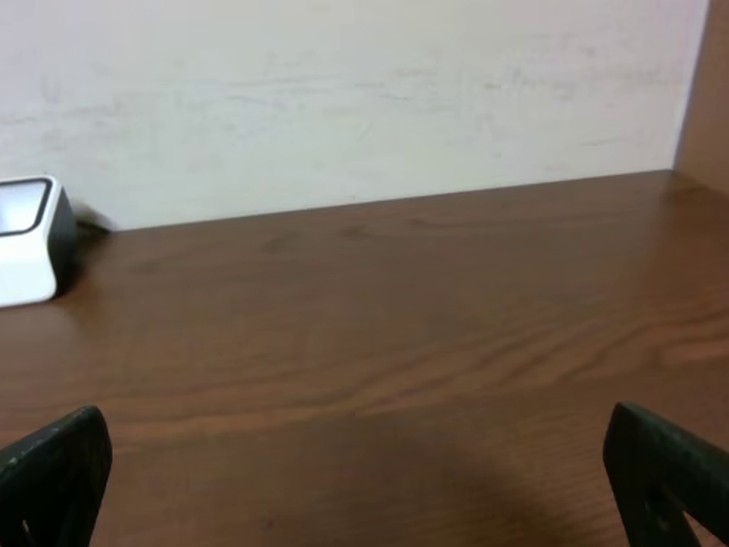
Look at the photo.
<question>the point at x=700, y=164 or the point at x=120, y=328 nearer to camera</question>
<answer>point at x=120, y=328</answer>
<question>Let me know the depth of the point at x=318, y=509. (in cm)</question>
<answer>26.1</answer>
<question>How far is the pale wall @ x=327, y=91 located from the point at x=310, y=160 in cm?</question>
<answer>7.9</answer>
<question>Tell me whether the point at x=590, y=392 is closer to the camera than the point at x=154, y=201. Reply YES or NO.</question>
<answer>YES</answer>
